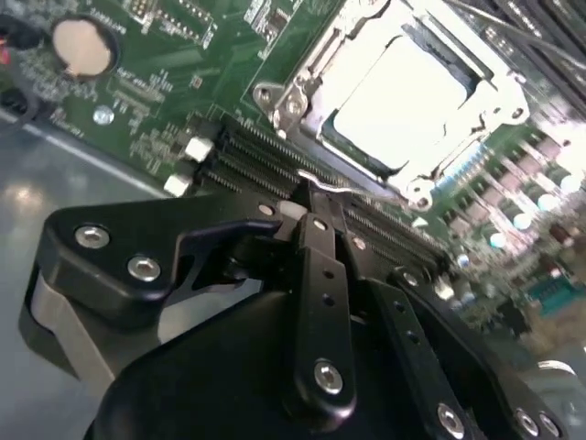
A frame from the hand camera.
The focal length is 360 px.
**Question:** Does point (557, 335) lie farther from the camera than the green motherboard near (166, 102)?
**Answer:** yes

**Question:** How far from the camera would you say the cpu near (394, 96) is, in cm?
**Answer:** 14.6 centimetres

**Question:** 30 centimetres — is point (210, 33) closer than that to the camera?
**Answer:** yes

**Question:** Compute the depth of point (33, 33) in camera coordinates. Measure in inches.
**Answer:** 5.4 inches

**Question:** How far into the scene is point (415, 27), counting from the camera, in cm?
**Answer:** 13.4 centimetres

